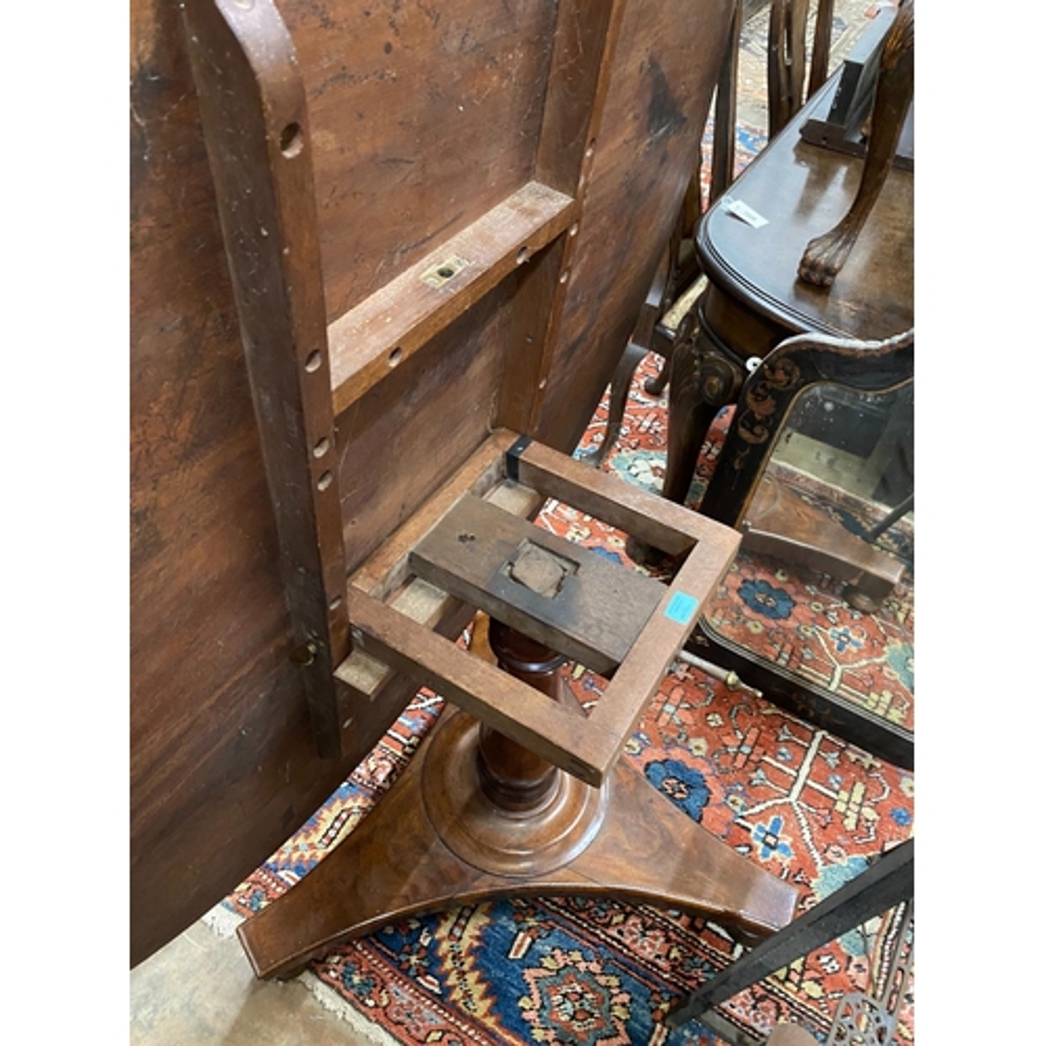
how far apart the wooden strip near (484, 691) and the dark wood table near (772, 279)
Roughly is fine. Say it as you would aloud.
=> Ninety-six centimetres.
what is distance of the glass panel near (833, 555) to the camera
Roughly is fine. Say it as you would aloud.
=> Two hundred twenty centimetres.
What's the camera depth reading for the dark wood table near (772, 279)? Roughly is fine. Say it as you would aloud.
=> One hundred ninety-six centimetres.
